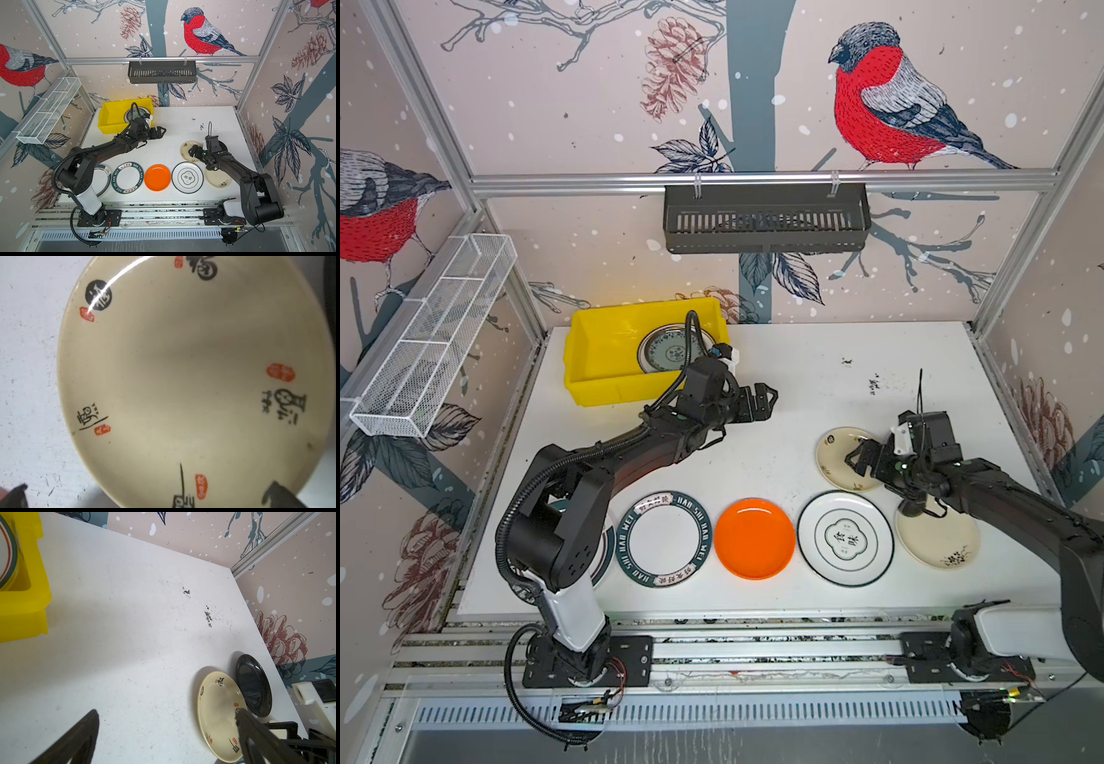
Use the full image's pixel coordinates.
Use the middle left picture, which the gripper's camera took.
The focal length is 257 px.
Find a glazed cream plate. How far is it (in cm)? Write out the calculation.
Location: (193, 373)
Edges: (60, 399), (333, 349)
Size in the image = √((333 − 60)² + (399 − 349)²) = 278 px
True size ≈ 15.0 cm
Depth = focal length × true size ÷ size in the image = 257 × 15.0 ÷ 278 = 13.9 cm
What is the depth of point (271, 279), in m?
0.108
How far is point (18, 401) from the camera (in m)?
0.227
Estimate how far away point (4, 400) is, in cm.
23.8
